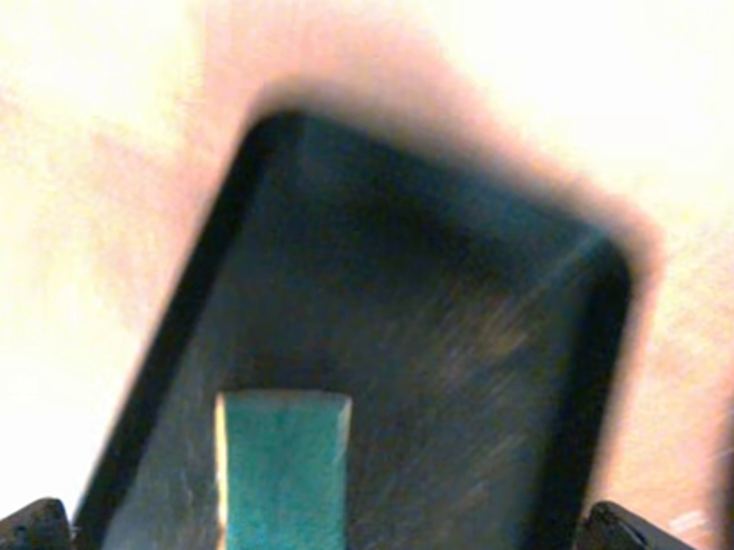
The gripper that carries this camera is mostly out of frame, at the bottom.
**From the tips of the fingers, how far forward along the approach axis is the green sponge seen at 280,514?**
0.119 meters

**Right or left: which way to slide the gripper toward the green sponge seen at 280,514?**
left

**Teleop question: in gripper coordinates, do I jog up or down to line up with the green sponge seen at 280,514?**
down

